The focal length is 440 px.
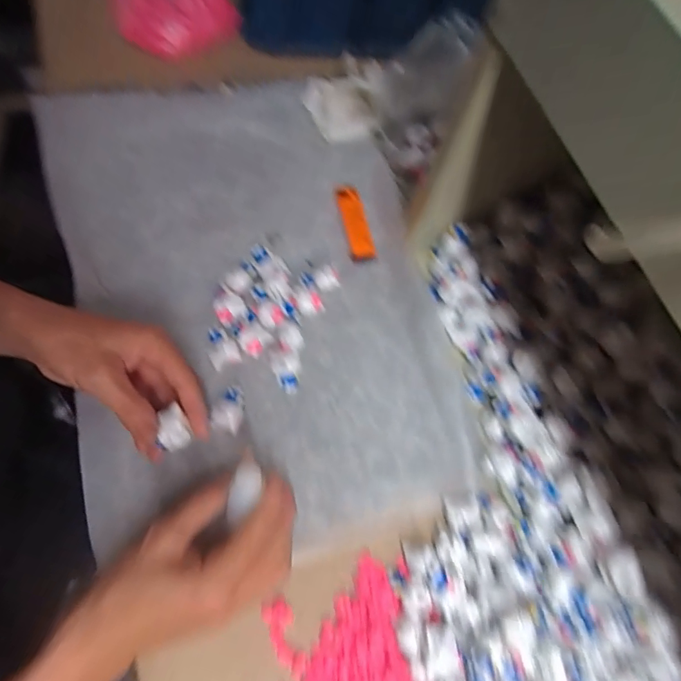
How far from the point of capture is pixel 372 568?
0.32 metres

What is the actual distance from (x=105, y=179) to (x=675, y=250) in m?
0.43

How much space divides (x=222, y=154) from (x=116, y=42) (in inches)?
7.32

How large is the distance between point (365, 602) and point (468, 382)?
18.8cm

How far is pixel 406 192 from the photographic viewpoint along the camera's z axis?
1.502ft

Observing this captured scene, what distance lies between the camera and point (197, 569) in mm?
256

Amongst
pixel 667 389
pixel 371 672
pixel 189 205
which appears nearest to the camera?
pixel 371 672

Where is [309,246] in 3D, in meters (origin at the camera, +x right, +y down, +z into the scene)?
(-0.029, -0.090, 0.420)

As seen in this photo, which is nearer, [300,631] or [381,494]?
[300,631]

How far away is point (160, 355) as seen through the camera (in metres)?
0.30

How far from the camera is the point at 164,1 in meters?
0.45

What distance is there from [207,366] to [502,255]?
0.897 feet

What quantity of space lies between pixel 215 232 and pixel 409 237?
18.3 centimetres

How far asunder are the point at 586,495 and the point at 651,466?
4.9 cm

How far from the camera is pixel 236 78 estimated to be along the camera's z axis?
477mm

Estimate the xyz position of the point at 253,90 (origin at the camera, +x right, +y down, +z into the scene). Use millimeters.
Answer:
(-94, -272, 476)

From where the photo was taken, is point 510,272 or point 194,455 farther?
point 510,272

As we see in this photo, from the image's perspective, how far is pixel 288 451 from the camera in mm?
344

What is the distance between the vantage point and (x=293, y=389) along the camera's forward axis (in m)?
0.37

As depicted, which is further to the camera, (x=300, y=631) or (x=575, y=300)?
(x=575, y=300)

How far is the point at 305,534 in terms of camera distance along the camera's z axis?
0.33m

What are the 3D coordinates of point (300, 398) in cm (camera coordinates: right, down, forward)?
(-3.3, 4.9, 36.8)

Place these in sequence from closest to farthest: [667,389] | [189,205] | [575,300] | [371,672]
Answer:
1. [371,672]
2. [667,389]
3. [575,300]
4. [189,205]
